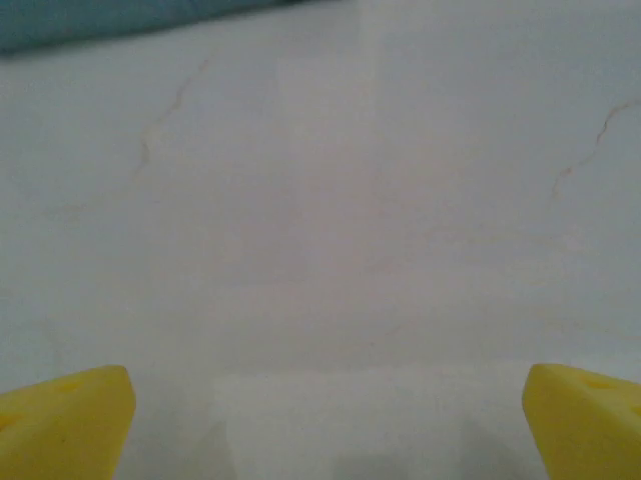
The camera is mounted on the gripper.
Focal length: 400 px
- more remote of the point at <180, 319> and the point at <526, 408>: point at <180, 319>
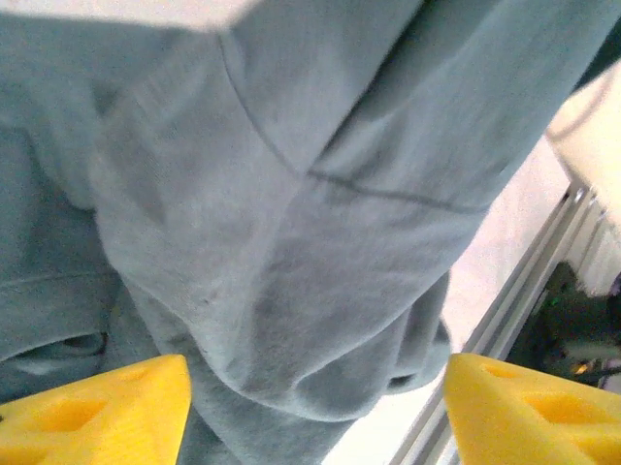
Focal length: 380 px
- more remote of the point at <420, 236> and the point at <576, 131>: point at <576, 131>
